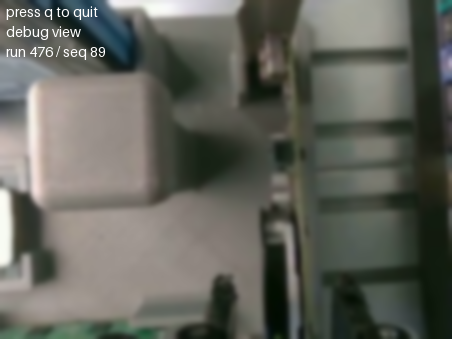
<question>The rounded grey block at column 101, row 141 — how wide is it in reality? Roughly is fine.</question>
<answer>approx. 3 cm</answer>
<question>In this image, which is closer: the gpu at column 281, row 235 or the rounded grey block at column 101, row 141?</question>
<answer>the rounded grey block</answer>
